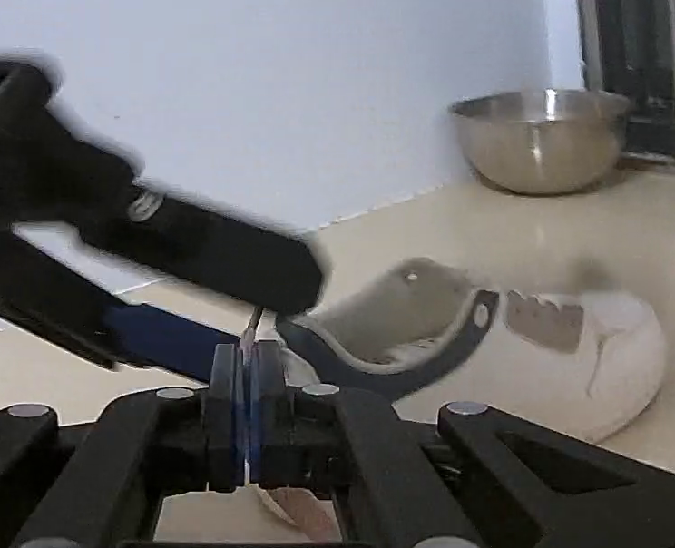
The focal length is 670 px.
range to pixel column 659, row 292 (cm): 51.9
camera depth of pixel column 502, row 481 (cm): 7.6
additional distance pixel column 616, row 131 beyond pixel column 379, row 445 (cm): 67.0
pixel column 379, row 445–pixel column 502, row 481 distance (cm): 1.7
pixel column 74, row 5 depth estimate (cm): 56.4
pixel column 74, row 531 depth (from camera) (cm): 6.2
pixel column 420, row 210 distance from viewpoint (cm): 81.2
